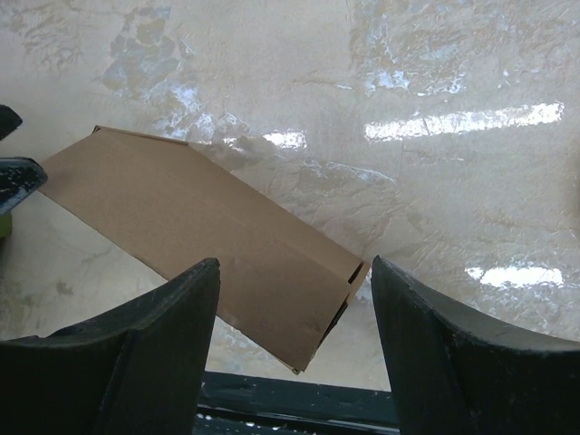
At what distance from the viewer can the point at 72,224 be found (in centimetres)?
35.0

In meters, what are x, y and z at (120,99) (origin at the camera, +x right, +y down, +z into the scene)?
(-0.158, -0.111, 0.316)

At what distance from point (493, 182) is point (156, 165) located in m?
0.209

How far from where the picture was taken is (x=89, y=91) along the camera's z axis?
0.325 meters

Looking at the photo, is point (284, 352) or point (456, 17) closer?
point (284, 352)

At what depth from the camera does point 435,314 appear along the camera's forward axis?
3.40 inches

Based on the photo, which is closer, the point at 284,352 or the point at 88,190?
the point at 284,352

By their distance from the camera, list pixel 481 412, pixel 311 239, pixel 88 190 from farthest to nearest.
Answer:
pixel 311 239 → pixel 88 190 → pixel 481 412

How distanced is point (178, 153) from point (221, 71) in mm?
81

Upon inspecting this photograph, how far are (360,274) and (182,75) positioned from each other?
0.216 meters

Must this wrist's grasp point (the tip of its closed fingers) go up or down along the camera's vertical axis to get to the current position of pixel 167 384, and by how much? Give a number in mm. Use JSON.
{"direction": "down", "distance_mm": 23}

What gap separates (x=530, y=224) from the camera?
22.5 centimetres

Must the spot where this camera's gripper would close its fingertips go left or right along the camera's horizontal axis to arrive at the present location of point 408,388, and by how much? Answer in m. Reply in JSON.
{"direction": "right", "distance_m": 0.033}

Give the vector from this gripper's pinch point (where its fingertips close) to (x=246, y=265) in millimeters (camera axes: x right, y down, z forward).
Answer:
(-23, 2, 23)

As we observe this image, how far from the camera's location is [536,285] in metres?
0.228

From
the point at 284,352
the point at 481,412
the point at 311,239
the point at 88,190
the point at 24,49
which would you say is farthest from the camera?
the point at 24,49

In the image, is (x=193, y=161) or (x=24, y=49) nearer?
(x=193, y=161)

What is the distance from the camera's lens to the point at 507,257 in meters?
0.232

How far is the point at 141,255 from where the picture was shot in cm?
16.9

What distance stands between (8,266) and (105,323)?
410mm

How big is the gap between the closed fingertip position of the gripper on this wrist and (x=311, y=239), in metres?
0.075

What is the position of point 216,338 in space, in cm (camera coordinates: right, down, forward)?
(-7.1, 10.1, 31.0)

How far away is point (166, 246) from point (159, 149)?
9.2 cm

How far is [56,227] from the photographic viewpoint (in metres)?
0.357

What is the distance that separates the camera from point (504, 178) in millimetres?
227

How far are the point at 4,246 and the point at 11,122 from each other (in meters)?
0.252

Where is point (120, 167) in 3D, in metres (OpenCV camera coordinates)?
(-0.099, -0.031, 0.198)
